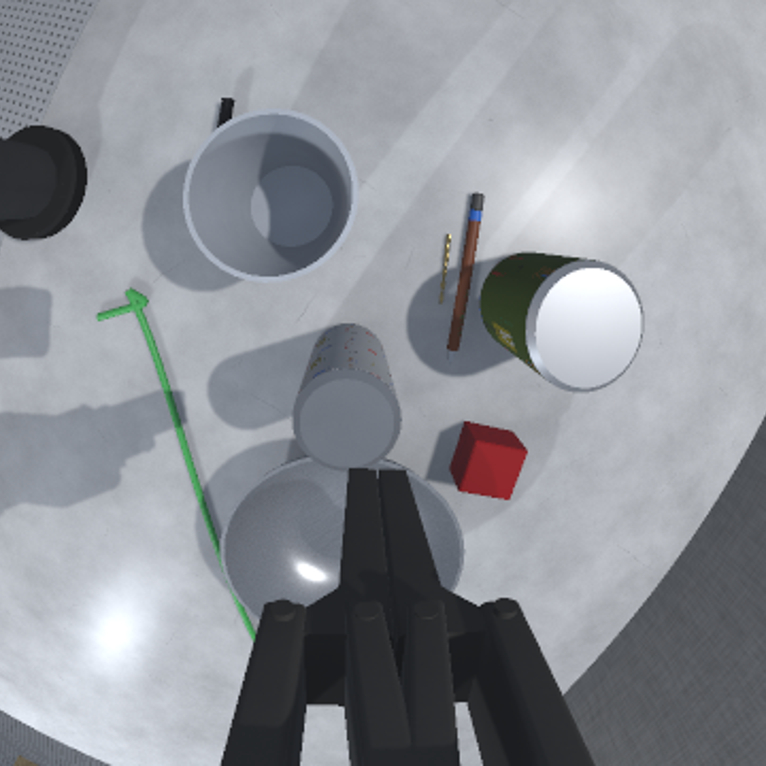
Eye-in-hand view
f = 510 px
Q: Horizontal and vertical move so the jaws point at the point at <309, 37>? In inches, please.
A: 1.4 inches to the left and 8.8 inches up
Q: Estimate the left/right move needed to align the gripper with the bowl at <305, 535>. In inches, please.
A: 1.7 inches to the left
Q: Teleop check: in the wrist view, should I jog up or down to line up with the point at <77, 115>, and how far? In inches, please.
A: 7.1 inches up
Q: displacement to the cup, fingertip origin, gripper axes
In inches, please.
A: 2.4 inches to the left, 4.1 inches up and 8.8 inches forward
